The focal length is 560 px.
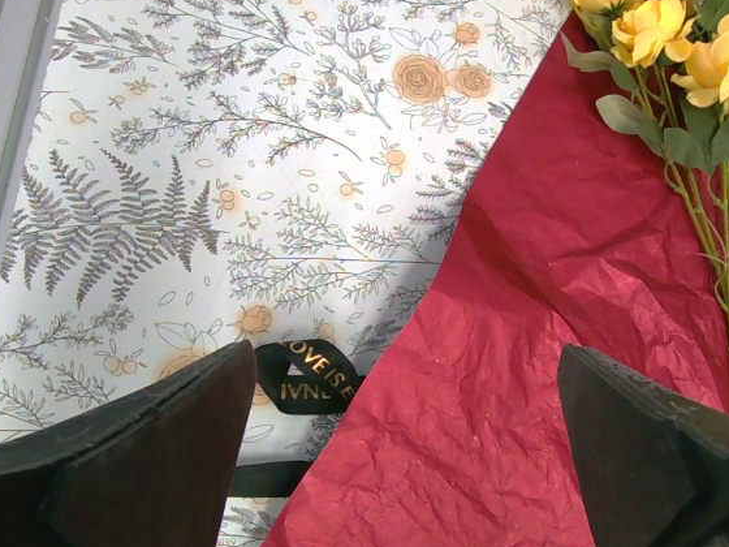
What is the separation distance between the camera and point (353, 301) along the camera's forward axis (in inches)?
14.56

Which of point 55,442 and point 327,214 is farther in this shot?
point 327,214

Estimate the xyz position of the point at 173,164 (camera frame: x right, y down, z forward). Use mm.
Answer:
(-123, -70, 377)

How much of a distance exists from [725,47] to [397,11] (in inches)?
9.17

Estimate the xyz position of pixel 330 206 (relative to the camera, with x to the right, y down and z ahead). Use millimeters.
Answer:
(-22, -45, 382)

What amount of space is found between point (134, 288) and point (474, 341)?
8.37 inches

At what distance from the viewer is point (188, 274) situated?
1.189 ft

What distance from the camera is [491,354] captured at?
1.144 feet

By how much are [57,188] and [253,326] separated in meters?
0.148

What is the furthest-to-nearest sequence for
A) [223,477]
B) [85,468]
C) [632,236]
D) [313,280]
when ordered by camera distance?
[632,236]
[313,280]
[223,477]
[85,468]

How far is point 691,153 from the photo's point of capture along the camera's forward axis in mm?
389

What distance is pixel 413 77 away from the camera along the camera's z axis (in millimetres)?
410

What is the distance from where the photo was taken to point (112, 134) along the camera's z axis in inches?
14.82

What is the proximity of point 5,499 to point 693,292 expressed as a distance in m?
0.440

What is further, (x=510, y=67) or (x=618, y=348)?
(x=510, y=67)

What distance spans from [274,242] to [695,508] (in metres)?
0.322

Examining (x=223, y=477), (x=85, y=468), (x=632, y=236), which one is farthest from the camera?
(x=632, y=236)

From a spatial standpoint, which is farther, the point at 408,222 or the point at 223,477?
the point at 408,222

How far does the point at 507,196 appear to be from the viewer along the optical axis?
1.296 feet

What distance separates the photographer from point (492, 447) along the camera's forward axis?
1.149 ft

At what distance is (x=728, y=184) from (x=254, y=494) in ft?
1.335

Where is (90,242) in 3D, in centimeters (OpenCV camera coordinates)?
(-16.8, -1.9, 36.0)

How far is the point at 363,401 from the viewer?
1.068 ft
